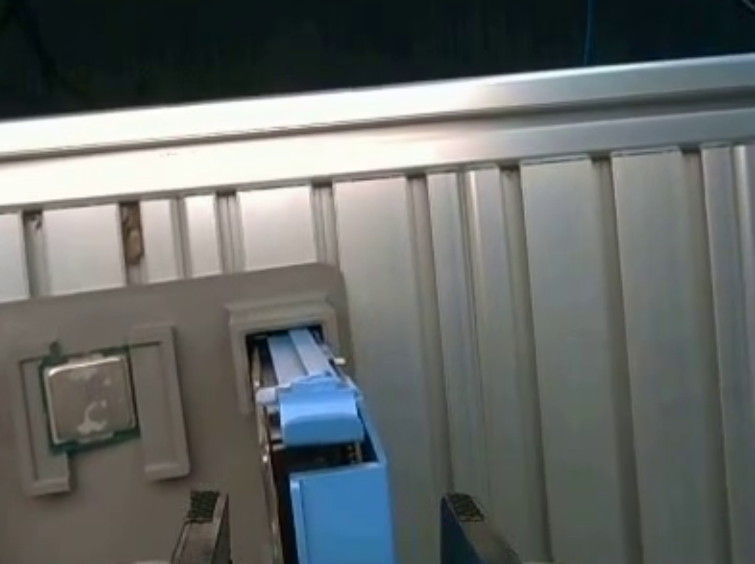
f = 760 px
Do you know how wide the processor chip is? [cm] 3.3 centimetres.
How far does the grey holder at pixel (177, 315) sit from the ribbed metal table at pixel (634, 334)? [cm] 19.5 centimetres.
The disk — depth? [cm] 15.3 centimetres.
